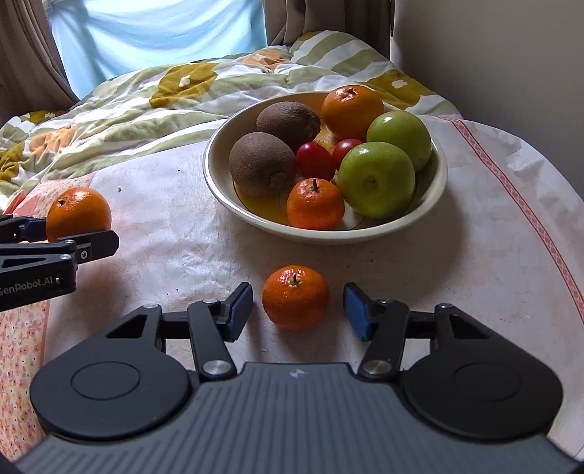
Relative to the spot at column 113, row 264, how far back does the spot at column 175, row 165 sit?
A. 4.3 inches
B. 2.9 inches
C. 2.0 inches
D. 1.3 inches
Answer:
B
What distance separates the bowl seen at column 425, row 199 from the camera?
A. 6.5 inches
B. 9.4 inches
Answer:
A
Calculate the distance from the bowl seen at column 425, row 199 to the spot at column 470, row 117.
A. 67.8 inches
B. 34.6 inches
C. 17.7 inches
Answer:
B
